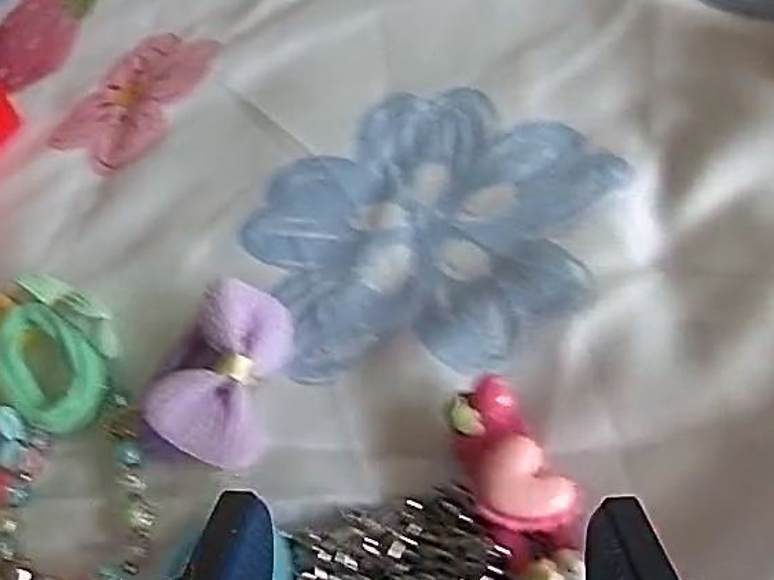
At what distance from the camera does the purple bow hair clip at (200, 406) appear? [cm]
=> Approx. 19.2 centimeters.
